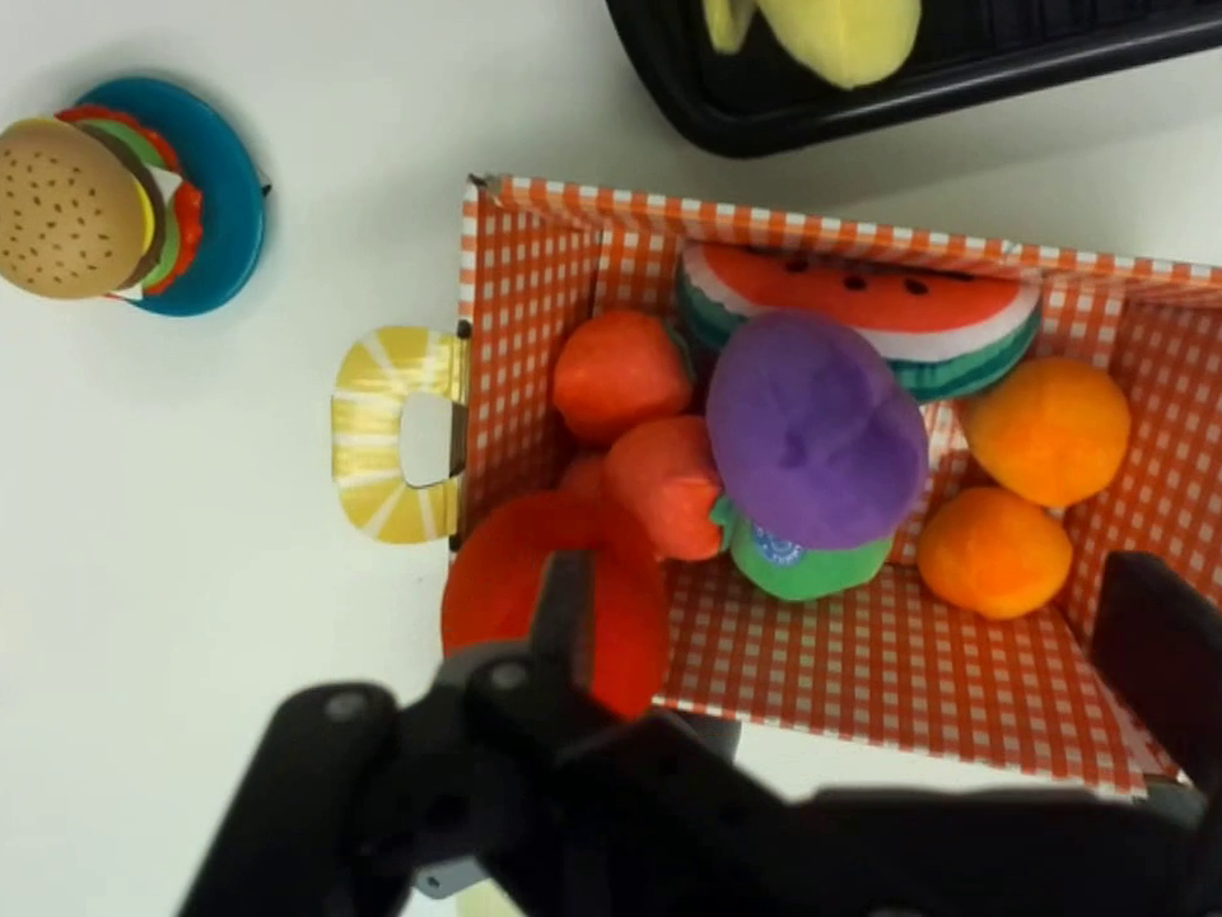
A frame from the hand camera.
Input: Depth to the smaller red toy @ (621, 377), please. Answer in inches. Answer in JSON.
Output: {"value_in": 13.3}
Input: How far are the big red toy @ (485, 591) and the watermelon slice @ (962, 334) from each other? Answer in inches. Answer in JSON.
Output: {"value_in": 7.3}
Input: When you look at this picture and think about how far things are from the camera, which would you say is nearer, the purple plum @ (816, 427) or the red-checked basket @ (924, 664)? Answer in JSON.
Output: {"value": "purple plum"}
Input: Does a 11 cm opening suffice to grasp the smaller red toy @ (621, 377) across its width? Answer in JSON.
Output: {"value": true}
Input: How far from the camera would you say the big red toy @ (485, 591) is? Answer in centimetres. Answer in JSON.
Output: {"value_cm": 28.7}
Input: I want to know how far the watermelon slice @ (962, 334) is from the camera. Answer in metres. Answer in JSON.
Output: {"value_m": 0.327}
